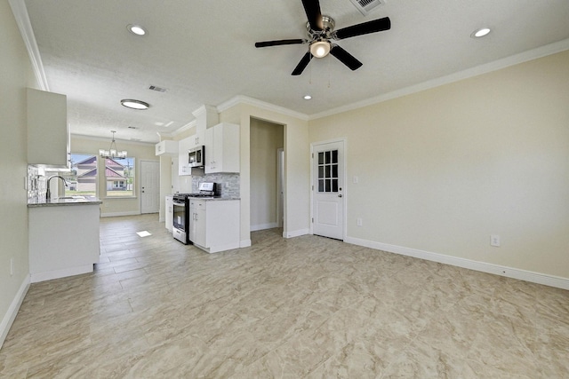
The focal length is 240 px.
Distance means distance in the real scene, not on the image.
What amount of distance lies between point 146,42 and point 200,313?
2.93 m

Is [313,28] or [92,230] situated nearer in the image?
[313,28]

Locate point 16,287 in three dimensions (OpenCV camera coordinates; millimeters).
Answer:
(-2390, 872, 2123)

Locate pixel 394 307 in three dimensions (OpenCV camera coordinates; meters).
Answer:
(1.01, 1.09, 2.19)

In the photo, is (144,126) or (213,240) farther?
(144,126)

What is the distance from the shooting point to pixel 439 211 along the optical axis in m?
3.50

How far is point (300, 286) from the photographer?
2664 millimetres

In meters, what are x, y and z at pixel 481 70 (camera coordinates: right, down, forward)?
(2.57, -1.56, 3.11)

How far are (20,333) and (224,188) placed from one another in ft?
10.4

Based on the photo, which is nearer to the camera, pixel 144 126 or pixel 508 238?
pixel 508 238

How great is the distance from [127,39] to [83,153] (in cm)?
714

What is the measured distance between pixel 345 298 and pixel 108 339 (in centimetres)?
198

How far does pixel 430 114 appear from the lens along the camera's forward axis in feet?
11.8

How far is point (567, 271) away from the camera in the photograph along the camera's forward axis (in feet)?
8.52

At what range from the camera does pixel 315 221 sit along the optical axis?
5.32m

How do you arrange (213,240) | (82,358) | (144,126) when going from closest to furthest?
(82,358), (213,240), (144,126)

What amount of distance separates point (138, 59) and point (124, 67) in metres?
0.39

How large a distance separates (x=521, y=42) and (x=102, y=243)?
686 centimetres

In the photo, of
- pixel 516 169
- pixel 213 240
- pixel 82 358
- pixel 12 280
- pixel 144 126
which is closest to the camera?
pixel 82 358

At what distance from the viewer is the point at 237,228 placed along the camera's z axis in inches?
167

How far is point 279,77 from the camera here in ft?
11.5

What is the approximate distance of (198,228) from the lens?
4.11 m

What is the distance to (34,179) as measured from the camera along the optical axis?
3.31m
